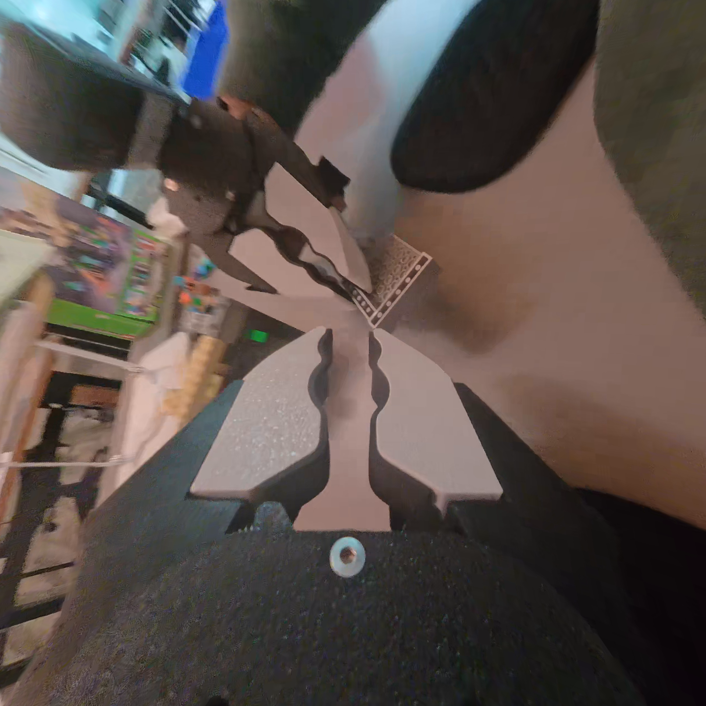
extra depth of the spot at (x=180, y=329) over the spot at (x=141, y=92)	34 centimeters
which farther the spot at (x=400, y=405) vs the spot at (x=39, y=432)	the spot at (x=39, y=432)
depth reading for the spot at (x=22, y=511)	125 centimeters
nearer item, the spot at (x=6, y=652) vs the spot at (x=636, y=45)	the spot at (x=636, y=45)
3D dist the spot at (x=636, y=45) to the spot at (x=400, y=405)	22 centimeters
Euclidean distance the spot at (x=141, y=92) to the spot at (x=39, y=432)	177 centimeters
